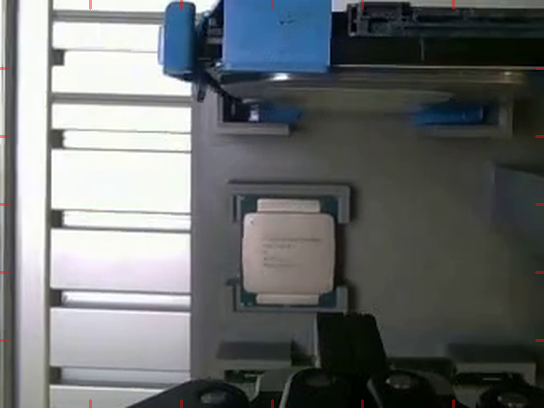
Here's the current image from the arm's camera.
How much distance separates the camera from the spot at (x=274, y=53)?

about 15.3 cm

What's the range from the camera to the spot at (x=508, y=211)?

about 28.4 cm

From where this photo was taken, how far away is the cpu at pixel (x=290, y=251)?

about 30.2 cm

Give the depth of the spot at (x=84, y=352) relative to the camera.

about 33.4 cm

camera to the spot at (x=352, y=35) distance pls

about 15.8 cm

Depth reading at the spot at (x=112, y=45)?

about 31.4 cm

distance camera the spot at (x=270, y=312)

about 31.3 cm

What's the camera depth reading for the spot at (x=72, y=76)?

about 31.8 cm

